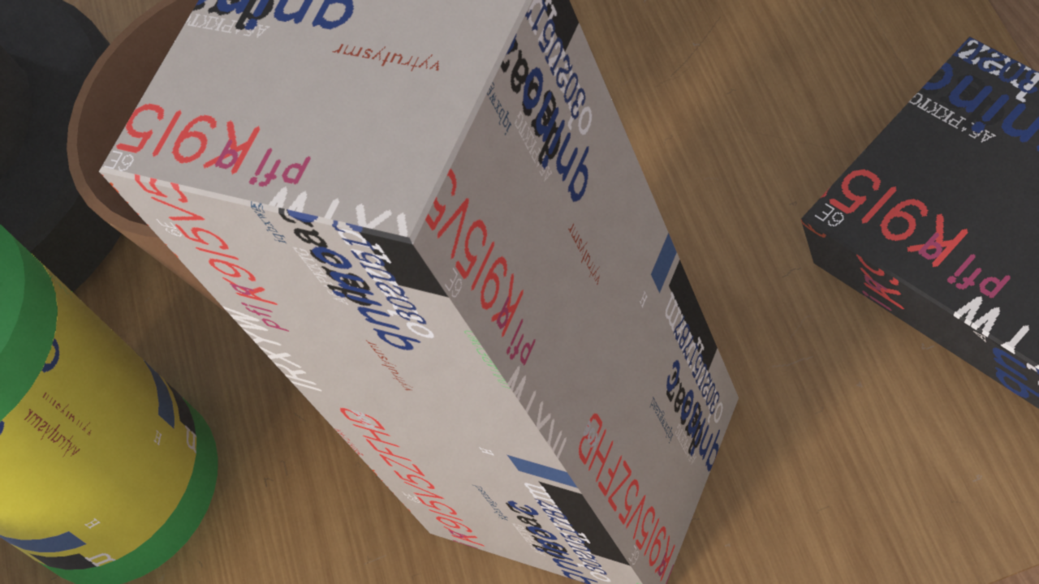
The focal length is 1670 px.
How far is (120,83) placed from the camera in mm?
464

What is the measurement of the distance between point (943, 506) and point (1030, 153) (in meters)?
0.100

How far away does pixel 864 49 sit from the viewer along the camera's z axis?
522 mm

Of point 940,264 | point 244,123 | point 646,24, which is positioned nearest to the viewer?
point 244,123

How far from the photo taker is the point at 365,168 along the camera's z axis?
30.4 centimetres

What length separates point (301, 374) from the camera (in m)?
0.392

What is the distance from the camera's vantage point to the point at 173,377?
53.9 cm

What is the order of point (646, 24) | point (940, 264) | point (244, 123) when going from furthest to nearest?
1. point (646, 24)
2. point (940, 264)
3. point (244, 123)

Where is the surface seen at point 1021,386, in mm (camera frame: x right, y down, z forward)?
(133, 25, 443)

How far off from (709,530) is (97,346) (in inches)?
6.90

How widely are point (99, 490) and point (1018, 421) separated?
25.3cm

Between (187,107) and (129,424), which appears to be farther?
(129,424)

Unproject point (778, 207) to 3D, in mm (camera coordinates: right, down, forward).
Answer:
(78, -26, 503)

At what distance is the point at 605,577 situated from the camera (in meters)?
0.445

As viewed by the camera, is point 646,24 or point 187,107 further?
point 646,24

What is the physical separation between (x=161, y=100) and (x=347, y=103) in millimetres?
41

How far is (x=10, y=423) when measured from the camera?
1.409 feet

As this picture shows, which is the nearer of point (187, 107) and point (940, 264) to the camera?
point (187, 107)

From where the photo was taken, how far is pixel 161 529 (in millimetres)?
494

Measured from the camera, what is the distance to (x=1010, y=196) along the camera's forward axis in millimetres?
451

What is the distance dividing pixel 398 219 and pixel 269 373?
0.243m

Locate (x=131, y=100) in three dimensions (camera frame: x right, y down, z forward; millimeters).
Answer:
(-109, -54, 469)

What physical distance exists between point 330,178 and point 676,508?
0.589 feet
